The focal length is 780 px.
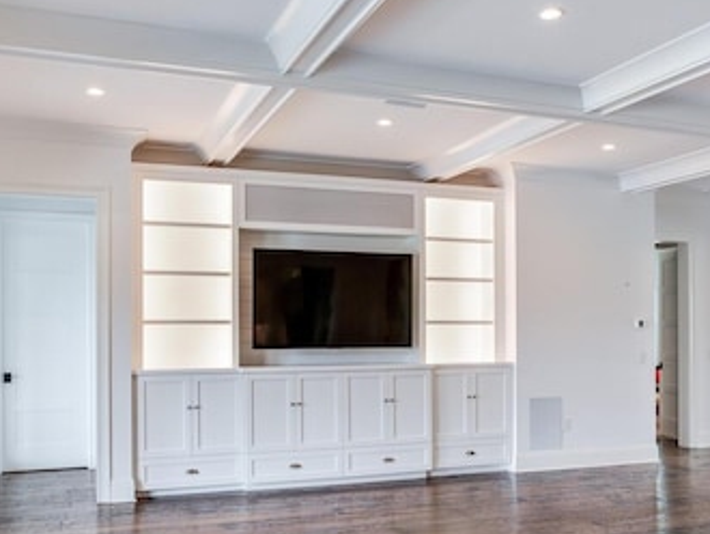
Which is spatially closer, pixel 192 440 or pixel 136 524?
pixel 136 524

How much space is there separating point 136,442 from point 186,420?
389 mm

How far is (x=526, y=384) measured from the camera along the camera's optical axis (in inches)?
271

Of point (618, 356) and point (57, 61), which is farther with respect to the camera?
point (618, 356)

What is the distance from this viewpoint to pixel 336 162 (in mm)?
6814

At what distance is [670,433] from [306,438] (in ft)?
16.0

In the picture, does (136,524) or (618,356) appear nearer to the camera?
(136,524)

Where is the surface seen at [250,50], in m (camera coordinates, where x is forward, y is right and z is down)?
(4.12, -0.53, -1.09)

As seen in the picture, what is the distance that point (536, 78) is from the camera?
15.3 ft

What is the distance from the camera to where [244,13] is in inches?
150

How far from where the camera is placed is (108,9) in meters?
3.76

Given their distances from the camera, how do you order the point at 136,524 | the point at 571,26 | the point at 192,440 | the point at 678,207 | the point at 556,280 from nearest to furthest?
the point at 571,26
the point at 136,524
the point at 192,440
the point at 556,280
the point at 678,207

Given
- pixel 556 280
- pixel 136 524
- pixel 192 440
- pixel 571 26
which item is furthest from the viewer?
pixel 556 280

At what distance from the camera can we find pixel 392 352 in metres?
6.84

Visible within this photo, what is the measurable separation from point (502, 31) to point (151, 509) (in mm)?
3901

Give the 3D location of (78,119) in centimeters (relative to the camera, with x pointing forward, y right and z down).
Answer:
(548, -188, -99)

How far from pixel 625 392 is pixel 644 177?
1987 mm

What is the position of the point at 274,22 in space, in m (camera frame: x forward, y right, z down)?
(3.90, -0.39, -1.17)

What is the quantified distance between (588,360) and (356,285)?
231 centimetres

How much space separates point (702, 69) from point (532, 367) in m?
3.46

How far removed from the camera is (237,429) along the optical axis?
604 centimetres

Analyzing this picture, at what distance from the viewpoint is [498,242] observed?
7.09m

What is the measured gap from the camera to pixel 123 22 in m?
3.89
